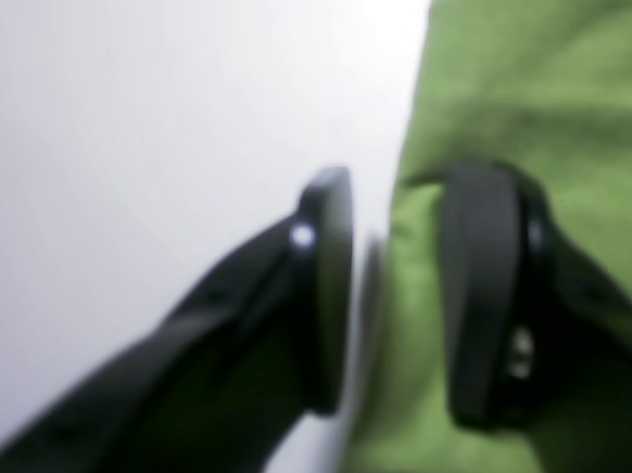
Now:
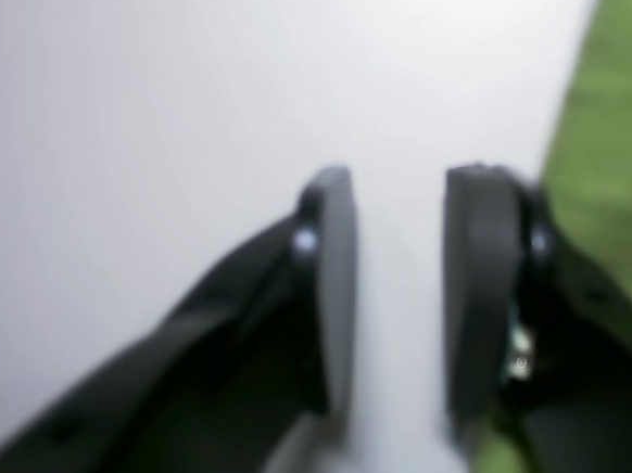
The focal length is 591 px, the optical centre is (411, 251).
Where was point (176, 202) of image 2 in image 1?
[40, 282]
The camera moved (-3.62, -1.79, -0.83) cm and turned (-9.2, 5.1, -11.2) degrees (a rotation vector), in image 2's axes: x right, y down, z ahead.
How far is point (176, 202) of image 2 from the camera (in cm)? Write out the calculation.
Match in image 1: (40, 282)
Lens distortion: small
Corrected for the turn = (40, 282) rotated by (9.2, -5.1, 11.2) degrees = (-33, 102)
Parallax in x = -33 - 176 = -209 px
Pixels from centre = -33 - 411 = -444 px
Depth = (focal length · move right - pixels from centre · move ahead) / parallax = (591 · (-3.62) - (-444) · (-0.83)) / (-209) = (-2139.42 - 368.52) / (-209) = -2507.94 / (-209) = 12.0 cm
